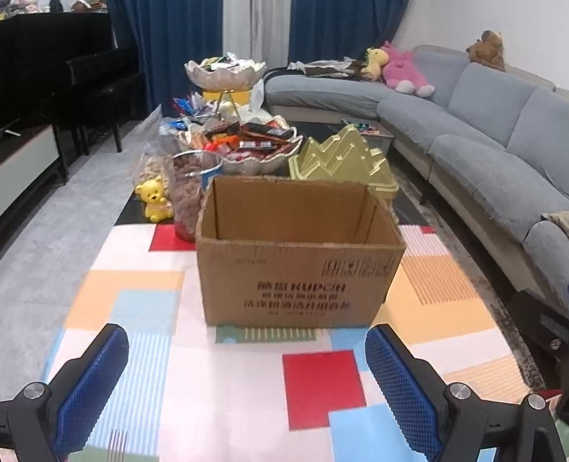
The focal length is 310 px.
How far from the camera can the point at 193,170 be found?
0.532 metres

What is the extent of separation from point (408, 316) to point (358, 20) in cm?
280.3

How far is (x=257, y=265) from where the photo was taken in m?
0.333

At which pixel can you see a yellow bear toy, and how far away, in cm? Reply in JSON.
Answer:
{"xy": [154, 200], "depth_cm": 55.7}

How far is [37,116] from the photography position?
1.276 meters

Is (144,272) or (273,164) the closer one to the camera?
(144,272)

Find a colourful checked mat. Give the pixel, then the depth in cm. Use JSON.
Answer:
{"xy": [321, 382], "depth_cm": 34.4}

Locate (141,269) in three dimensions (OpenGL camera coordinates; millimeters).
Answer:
(-235, -63, -471)

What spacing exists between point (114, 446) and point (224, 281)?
23.6 cm

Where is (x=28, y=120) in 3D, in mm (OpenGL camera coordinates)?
(-1459, 678, -1262)

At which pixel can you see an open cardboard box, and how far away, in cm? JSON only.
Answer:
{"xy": [295, 271], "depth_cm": 34.0}

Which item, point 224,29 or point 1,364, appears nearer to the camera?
point 1,364

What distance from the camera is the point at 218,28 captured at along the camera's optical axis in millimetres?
2168

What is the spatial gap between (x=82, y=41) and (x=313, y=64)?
5.901ft

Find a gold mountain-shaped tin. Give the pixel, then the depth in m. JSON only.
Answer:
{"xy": [341, 161], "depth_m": 0.536}

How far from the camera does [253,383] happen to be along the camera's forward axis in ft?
1.103

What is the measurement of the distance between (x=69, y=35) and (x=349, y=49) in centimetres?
231.8

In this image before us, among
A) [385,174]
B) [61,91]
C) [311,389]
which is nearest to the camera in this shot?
[311,389]

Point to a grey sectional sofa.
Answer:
(517, 161)

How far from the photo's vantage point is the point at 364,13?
2250 mm

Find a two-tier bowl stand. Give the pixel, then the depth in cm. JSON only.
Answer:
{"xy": [237, 140], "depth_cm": 63.1}

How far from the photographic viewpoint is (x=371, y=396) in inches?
13.02

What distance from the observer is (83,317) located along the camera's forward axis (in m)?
0.376
